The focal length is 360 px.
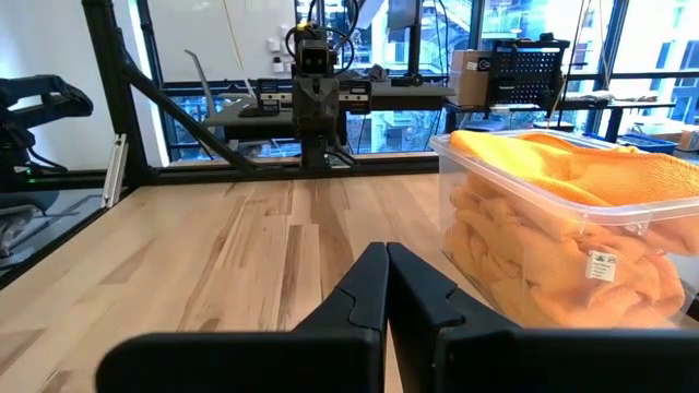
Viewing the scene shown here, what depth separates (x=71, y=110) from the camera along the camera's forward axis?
78.3 centimetres

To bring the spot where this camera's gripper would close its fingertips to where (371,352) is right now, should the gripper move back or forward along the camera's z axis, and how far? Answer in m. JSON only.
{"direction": "back", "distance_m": 0.075}

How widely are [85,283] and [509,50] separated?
2365mm

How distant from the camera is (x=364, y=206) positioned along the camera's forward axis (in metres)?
0.618

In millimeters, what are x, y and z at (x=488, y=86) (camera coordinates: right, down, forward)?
(836, -701, 2235)

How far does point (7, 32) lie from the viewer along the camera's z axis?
2.622 meters

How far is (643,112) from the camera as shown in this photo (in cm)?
274.2

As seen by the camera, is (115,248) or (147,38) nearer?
(115,248)

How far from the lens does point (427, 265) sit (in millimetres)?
88

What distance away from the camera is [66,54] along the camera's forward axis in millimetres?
2719

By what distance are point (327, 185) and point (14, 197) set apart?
0.627 meters

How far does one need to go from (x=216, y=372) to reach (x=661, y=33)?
17.128 ft

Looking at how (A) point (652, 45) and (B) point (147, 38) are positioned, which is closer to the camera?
(B) point (147, 38)

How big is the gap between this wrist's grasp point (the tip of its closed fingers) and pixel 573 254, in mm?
237

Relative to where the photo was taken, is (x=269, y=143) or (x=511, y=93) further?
(x=511, y=93)

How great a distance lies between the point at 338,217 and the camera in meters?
0.575

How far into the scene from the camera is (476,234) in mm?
388

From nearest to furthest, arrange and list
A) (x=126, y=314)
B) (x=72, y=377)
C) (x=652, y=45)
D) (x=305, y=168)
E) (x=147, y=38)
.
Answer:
(x=72, y=377) → (x=126, y=314) → (x=305, y=168) → (x=147, y=38) → (x=652, y=45)

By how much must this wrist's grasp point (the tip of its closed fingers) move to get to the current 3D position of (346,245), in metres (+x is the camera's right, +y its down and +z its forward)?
(-0.024, 0.048, 0.384)

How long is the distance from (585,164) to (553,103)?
2.289m

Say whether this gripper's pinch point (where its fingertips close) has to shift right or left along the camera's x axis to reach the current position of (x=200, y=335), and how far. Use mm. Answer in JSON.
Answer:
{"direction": "left", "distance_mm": 26}

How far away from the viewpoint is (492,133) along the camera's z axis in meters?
0.403

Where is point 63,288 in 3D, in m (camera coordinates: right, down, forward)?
(-0.334, 0.104, 0.399)

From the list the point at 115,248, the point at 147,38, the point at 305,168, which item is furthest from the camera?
the point at 147,38

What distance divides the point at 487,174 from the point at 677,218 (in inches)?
5.70

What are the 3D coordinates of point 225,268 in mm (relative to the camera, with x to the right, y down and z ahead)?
(-163, 88, 439)

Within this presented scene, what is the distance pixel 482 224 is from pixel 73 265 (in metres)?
0.501
